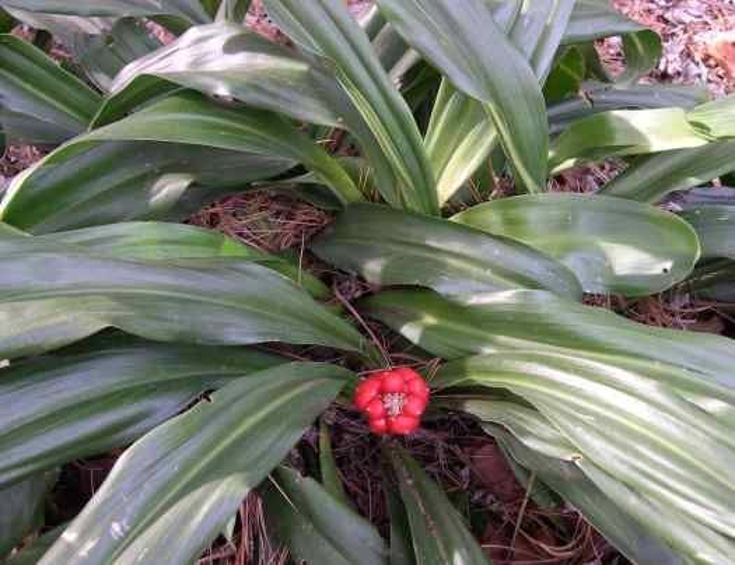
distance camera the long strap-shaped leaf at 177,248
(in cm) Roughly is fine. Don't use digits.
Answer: Seventy-six centimetres.
